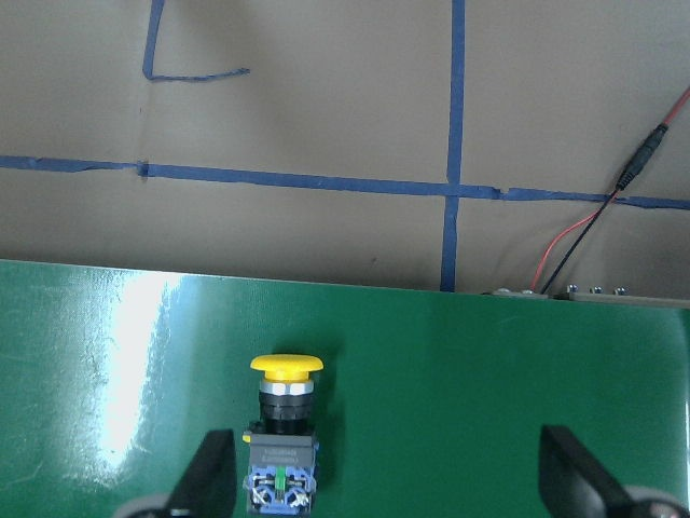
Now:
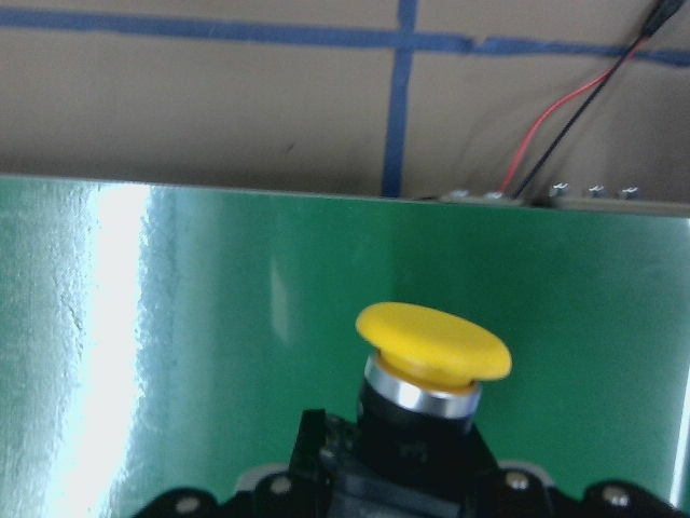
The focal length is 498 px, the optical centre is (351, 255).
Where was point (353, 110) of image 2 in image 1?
[418, 236]
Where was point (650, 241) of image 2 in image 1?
[639, 321]
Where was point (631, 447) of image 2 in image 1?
[647, 478]
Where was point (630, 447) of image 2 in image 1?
[646, 478]
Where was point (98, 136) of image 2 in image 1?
[234, 253]
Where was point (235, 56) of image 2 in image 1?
[335, 200]
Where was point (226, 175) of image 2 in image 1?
[326, 281]
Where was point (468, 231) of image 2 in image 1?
[513, 314]
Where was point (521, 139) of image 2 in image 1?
[539, 257]
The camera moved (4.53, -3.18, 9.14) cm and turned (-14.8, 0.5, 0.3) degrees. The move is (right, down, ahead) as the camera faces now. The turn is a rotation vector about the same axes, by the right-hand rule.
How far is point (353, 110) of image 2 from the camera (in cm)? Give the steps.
Match in image 1: (418, 236)
Lens distortion: small
Corrected for the turn = (418, 236) rotated by (14.8, -0.5, -0.3) degrees = (416, 103)
Disparity in x = 416 - 353 = 63 px
Pixels from centre = 416 - 351 = 65 px
Depth = (focal length * move right - pixels from centre * move ahead) / disparity = (498 * 4.53 - 65 * 9.14) / 63 = (2255.94 - 594.1) / 63 = 1661.84 / 63 = 26.4 cm
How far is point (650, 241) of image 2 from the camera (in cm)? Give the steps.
Match in image 1: (639, 321)
Lens distortion: small
Corrected for the turn = (639, 321) rotated by (14.8, -0.5, -0.3) degrees = (633, 190)
Disparity in y = 190 - 241 = -51 px
Pixels from centre = 190 - 255 = -65 px
Depth = (focal length * move down - pixels from centre * move ahead) / disparity = (498 * (-3.18) - (-65) * 9.14) / (-51) = (-1583.64 - (-594.1)) / (-51) = -989.54 / (-51) = 19.4 cm
